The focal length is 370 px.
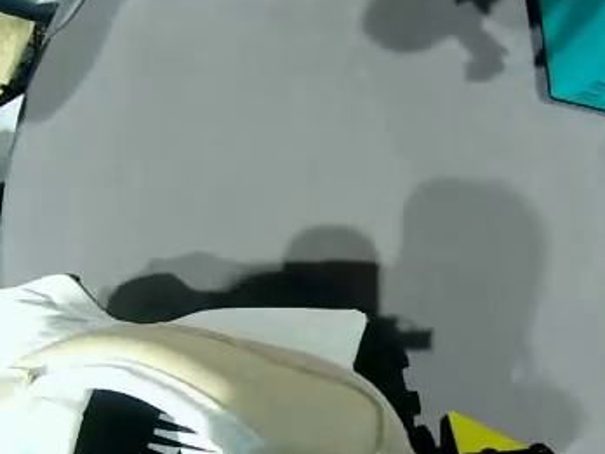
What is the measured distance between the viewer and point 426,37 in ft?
0.92

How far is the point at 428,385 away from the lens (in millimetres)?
254

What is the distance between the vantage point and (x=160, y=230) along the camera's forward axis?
30.8 cm

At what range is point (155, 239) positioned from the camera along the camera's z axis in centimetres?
30.9

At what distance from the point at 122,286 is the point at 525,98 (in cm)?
39.0

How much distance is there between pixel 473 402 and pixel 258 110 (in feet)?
0.98

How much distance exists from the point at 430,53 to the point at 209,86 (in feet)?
0.63

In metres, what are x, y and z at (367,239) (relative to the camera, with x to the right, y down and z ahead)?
(0.049, 0.009, 0.274)

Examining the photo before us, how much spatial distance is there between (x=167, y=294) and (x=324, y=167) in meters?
0.17

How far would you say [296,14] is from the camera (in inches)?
12.04

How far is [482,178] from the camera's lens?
261 mm

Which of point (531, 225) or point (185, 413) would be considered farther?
point (531, 225)

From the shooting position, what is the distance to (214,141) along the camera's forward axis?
1.003 feet

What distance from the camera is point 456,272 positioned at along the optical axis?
0.26 metres

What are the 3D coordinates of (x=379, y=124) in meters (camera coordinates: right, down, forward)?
(0.057, -0.082, 0.280)

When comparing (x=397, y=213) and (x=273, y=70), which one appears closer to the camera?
(x=397, y=213)

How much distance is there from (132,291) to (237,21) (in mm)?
261

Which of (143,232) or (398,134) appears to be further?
(143,232)

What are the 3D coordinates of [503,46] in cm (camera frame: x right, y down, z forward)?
(16.3, -17.1, 26.7)

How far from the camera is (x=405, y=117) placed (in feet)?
0.91

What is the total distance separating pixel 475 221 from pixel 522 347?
0.11 meters
